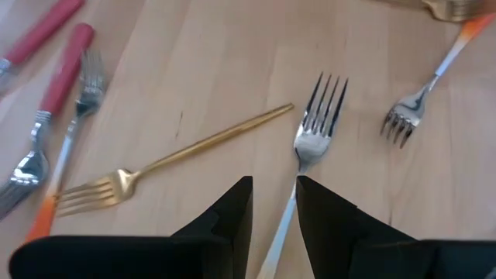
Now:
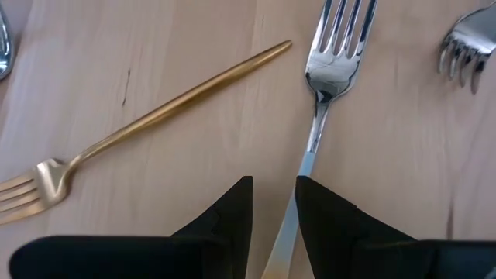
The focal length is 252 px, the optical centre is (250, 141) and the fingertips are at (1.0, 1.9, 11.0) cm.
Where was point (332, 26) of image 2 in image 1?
[314, 113]
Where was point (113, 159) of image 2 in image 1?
[166, 173]
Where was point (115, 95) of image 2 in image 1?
[171, 129]
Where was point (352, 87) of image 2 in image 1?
[324, 157]
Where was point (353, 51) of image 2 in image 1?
[327, 131]
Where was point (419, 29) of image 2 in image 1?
[374, 103]
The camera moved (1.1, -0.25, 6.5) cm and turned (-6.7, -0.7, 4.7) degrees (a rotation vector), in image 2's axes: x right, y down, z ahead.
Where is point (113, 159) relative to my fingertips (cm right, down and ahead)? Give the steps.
Match in image 1: (166, 173)
Lens distortion: small
Corrected for the turn = (166, 173) rotated by (6.7, 0.7, -4.7) degrees = (172, 150)
Disparity in x = 172 - 113 = 59 px
Pixels from centre = 172 - 250 = -78 px
Depth = (focal length * move right - pixels from centre * move ahead) / disparity = (252 * 1.1 - (-78) * 6.5) / 59 = (277.2 - (-507)) / 59 = 784.2 / 59 = 13.3 cm
Right of the camera = (x - centre x) * depth / focal length = (113 - 250) * 13.3 / 252 = -7.2 cm
Down from the camera = (y - centre y) * depth / focal length = (159 - 141) * 13.3 / 252 = 1.0 cm
From the fingertips = (right, down, depth) - fingertips = (-7.2, 1.0, 13.3) - (1.0, 1.9, 11.0) = (-8.2, -0.9, 2.3) cm
Between the fingers? no
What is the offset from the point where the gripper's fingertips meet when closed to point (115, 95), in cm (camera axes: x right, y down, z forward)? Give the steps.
Match in image 1: (171, 129)
Lens distortion: small
Corrected for the turn = (171, 129) rotated by (6.7, 0.7, -4.7) degrees = (172, 106)
Disparity in x = 172 - 115 = 57 px
Pixels from centre = 172 - 250 = -78 px
Depth = (focal length * move right - pixels from centre * move ahead) / disparity = (252 * 1.1 - (-78) * 6.5) / 57 = (277.2 - (-507)) / 57 = 784.2 / 57 = 13.8 cm
Right of the camera = (x - centre x) * depth / focal length = (115 - 250) * 13.8 / 252 = -7.4 cm
Down from the camera = (y - centre y) * depth / focal length = (95 - 141) * 13.8 / 252 = -2.5 cm
From the fingertips = (right, down, depth) - fingertips = (-7.4, -2.5, 13.8) - (1.0, 1.9, 11.0) = (-8.4, -4.4, 2.8) cm
Between the fingers? no
